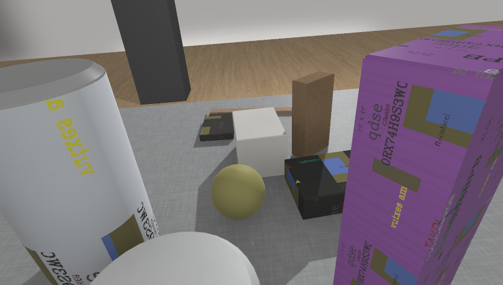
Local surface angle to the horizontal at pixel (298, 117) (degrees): 90
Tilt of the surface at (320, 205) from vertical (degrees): 0
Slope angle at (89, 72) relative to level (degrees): 44
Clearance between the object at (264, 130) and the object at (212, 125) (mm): 15
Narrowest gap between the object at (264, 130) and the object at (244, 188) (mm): 18
